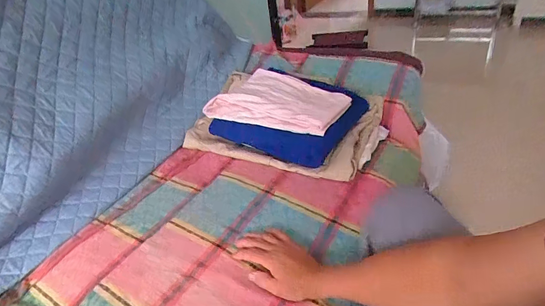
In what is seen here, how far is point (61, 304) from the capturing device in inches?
23.52

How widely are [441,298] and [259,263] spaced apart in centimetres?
29.0

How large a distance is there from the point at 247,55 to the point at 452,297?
979mm

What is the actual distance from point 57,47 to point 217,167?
0.447 meters

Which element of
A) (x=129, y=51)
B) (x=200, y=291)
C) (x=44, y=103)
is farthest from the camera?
(x=129, y=51)

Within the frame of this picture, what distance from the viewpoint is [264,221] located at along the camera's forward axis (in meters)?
0.678

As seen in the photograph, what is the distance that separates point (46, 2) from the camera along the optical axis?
754 millimetres

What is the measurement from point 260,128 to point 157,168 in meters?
0.282

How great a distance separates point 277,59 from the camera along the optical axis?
3.835ft

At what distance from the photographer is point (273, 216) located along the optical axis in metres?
0.686

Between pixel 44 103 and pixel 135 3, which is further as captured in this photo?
pixel 135 3

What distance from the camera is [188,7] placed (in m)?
1.014

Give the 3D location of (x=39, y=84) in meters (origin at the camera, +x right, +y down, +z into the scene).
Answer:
(-0.496, -0.145, 0.731)

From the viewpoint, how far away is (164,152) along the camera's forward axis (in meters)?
0.888

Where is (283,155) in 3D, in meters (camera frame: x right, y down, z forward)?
(0.027, 0.007, 0.837)

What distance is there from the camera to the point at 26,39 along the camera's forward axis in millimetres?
727

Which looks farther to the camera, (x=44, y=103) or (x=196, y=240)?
(x=44, y=103)

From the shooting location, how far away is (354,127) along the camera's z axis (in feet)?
2.765

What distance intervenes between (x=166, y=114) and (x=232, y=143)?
0.205 metres

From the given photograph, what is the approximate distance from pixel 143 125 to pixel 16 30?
32.0 cm

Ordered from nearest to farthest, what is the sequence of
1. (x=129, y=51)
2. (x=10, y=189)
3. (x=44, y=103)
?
(x=10, y=189), (x=44, y=103), (x=129, y=51)

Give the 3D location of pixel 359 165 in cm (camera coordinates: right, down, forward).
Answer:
(20.1, 2.9, 78.9)
